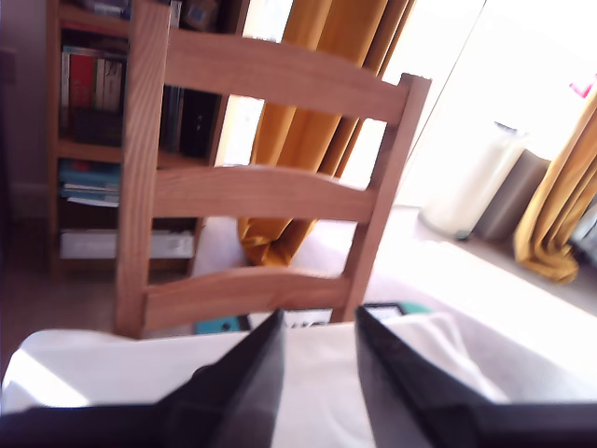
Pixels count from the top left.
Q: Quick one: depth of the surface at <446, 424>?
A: 6.2 centimeters
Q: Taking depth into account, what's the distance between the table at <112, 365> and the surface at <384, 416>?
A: 31.5 centimeters
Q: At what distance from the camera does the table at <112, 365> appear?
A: 34.7 centimeters
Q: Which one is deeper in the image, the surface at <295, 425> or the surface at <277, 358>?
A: the surface at <295, 425>
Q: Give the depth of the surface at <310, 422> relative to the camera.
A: 35.6 centimeters
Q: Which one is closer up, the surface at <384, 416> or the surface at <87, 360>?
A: the surface at <384, 416>
